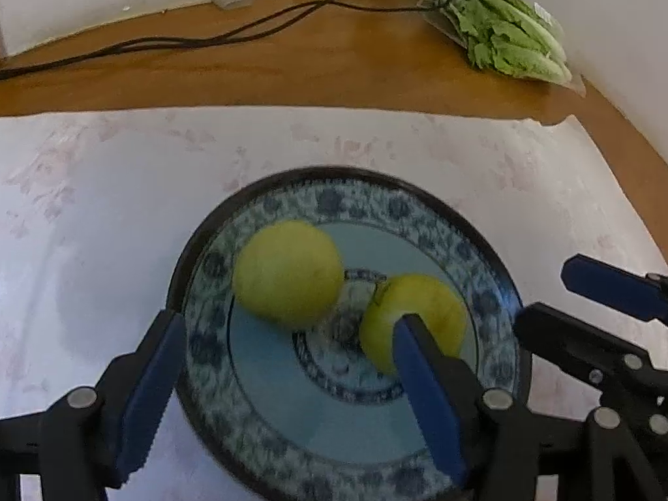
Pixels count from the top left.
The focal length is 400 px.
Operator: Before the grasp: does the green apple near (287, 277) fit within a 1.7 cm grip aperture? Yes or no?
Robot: no
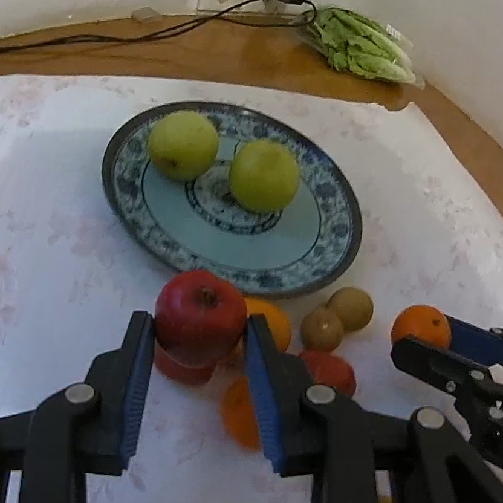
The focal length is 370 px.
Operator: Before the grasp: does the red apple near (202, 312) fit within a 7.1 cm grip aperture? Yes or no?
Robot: yes
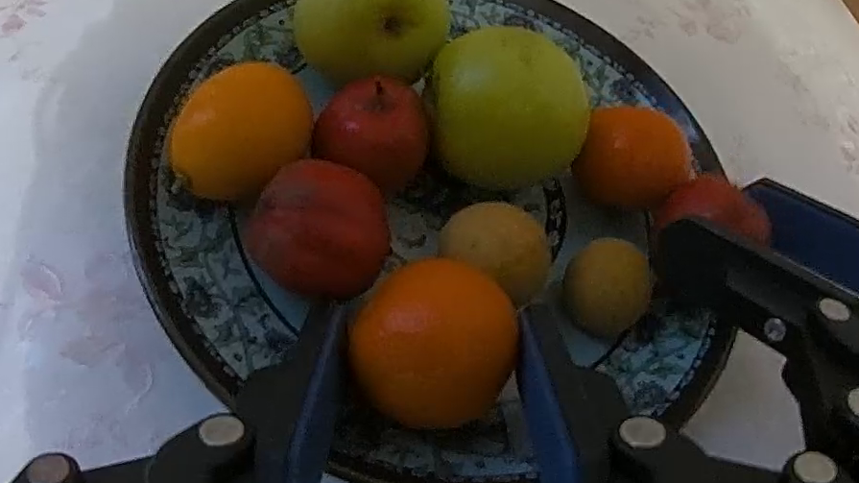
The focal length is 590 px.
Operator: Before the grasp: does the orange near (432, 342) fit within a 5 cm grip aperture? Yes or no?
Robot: yes
